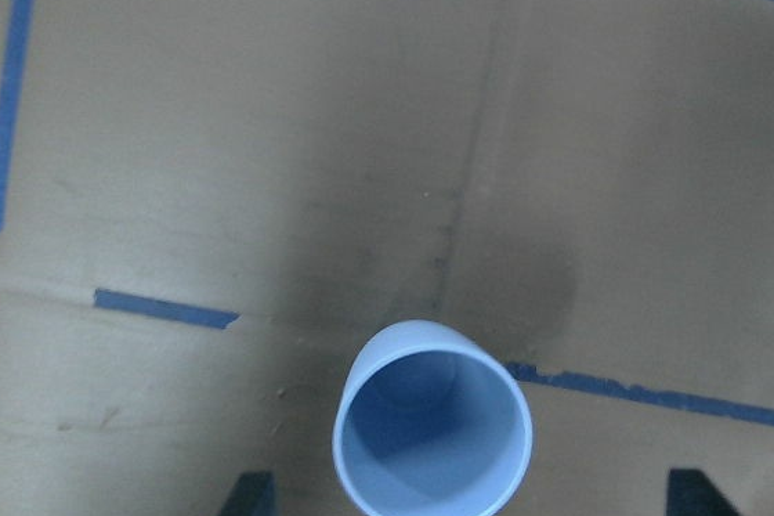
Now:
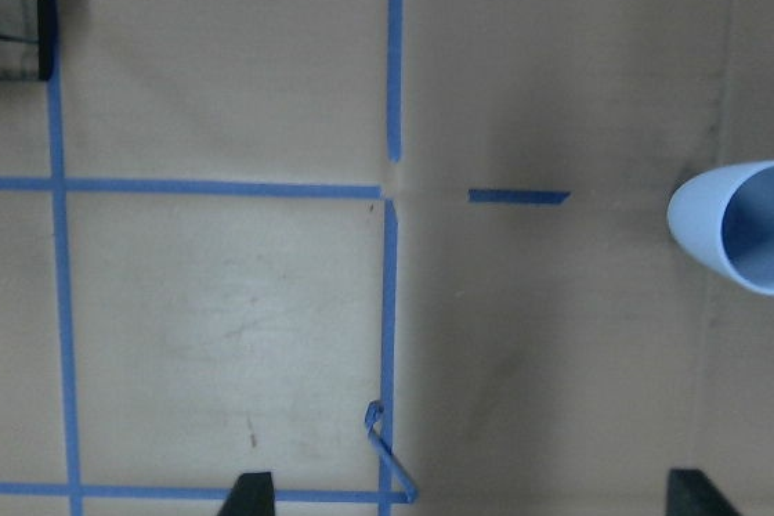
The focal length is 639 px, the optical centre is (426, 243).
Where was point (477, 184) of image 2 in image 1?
[108, 284]
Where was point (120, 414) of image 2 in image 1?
out of view
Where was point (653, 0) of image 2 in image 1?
[380, 82]
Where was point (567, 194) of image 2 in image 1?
[234, 316]
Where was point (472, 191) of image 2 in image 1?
[99, 292]
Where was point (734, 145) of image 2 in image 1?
[464, 287]
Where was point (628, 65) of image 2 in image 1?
[336, 160]
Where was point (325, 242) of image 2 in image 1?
out of view
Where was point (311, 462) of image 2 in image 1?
out of view
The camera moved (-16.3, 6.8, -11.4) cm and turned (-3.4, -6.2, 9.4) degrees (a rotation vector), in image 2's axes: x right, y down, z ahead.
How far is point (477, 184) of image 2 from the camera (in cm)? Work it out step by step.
Same point in image 1: (108, 284)
Lens distortion: small
Corrected for the turn = (108, 284) rotated by (3.4, 6.2, -9.4) degrees = (198, 289)
Parallax in x = 198 - 477 = -279 px
Pixels from centre = 198 - 426 = -228 px
Depth = (focal length × move right - pixels from centre × move ahead) / parallax = (639 × (-16.3) - (-228) × (-11.4)) / (-279) = (-10415.7 - 2599.2) / (-279) = -13014.9 / (-279) = 46.6 cm
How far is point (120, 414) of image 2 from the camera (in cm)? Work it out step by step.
Same point in image 1: out of view, so can't triangulate
Estimated depth ≈ 48.7 cm
